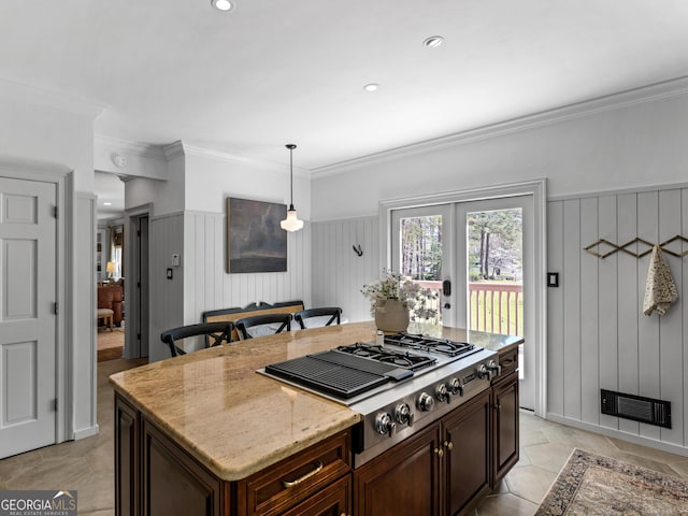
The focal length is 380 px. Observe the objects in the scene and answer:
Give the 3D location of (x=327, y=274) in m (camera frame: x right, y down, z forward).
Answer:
(-0.22, 0.22, 5.15)

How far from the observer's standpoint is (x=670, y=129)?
275 cm

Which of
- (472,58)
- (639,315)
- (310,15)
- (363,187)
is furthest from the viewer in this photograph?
(363,187)

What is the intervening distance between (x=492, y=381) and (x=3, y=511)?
277 cm

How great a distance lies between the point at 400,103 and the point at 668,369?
9.12ft

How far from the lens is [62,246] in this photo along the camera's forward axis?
9.64 feet

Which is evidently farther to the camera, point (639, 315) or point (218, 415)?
point (639, 315)

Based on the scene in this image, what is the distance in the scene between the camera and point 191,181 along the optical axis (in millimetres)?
4168

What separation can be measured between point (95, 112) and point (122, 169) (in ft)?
3.24

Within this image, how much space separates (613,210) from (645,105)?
2.57 feet

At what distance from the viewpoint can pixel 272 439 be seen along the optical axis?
1074 mm

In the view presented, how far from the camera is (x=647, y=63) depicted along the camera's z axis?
246 centimetres

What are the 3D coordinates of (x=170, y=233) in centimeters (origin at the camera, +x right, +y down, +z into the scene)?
(-195, -27, 432)

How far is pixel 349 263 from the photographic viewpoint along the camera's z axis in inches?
192

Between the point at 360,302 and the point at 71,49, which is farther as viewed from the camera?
the point at 360,302

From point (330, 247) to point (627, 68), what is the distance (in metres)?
3.48

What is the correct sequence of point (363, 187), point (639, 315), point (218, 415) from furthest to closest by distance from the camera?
point (363, 187) > point (639, 315) > point (218, 415)

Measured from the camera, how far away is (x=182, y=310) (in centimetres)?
410

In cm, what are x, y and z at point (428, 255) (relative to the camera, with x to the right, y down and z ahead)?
(92, -3, 418)

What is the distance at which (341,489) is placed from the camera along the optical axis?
122cm

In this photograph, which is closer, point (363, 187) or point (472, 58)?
point (472, 58)

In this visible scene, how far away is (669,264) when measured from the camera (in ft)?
8.94

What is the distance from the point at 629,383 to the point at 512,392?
1315mm
